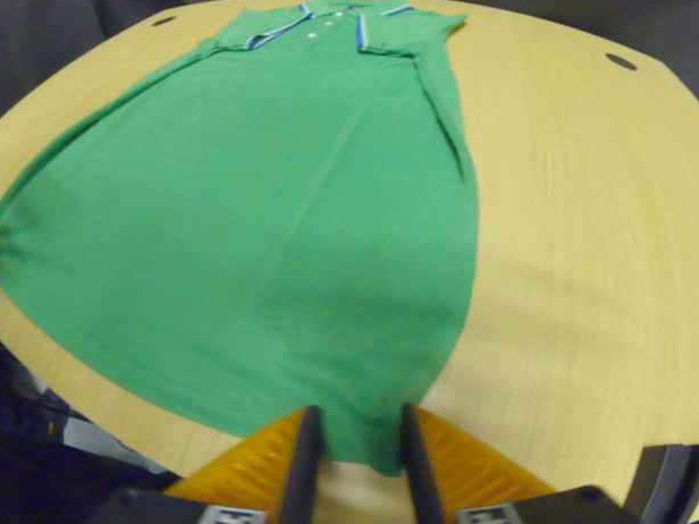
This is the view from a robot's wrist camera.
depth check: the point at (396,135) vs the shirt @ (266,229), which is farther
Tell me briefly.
Looks like the point at (396,135).
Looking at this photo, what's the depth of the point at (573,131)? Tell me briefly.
23.9 cm from the camera.
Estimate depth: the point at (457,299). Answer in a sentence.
The camera is 16.5 cm from the point at (457,299).
